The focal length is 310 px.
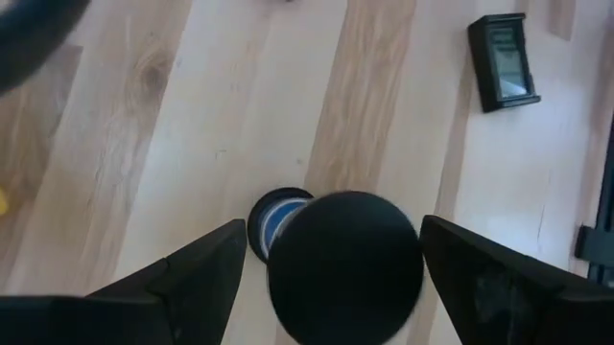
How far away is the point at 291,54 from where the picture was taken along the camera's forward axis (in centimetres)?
18.5

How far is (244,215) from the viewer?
0.177 metres

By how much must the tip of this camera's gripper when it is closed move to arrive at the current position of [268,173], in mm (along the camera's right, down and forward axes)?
(-34, -20, 71)

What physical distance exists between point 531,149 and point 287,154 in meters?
0.182

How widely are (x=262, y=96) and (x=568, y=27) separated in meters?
0.243

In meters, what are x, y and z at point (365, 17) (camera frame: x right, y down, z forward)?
(0.036, -0.101, 0.197)

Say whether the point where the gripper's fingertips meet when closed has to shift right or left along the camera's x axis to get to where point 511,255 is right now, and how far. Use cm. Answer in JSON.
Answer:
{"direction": "right", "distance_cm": 3.9}

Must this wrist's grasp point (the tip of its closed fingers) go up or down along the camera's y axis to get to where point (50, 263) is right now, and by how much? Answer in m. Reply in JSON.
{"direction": "down", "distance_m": 0.025}

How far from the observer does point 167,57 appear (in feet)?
0.555

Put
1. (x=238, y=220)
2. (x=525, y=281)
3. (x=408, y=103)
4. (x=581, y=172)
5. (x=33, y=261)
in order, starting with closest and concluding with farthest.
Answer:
(x=525, y=281) < (x=238, y=220) < (x=33, y=261) < (x=408, y=103) < (x=581, y=172)

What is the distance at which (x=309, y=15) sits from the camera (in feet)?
0.619

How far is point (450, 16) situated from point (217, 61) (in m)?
0.160

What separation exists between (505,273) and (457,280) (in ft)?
0.063

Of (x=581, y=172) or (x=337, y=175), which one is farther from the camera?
(x=581, y=172)

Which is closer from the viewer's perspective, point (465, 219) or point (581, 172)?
point (465, 219)

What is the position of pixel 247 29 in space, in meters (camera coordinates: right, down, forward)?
(-0.035, -0.085, 0.180)

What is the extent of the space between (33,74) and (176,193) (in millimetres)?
90

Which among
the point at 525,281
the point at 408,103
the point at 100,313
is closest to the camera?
the point at 100,313

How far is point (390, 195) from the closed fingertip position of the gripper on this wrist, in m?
0.099

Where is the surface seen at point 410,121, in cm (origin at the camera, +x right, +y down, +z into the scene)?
(6.6, -3.6, 20.3)

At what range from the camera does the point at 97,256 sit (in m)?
0.159

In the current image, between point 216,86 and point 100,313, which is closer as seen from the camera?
point 100,313

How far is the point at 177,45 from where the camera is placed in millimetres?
170

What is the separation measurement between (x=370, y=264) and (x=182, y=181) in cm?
12.0

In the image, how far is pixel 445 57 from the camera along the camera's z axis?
0.211 m

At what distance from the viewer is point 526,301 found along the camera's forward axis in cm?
6.2

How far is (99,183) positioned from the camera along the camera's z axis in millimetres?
160
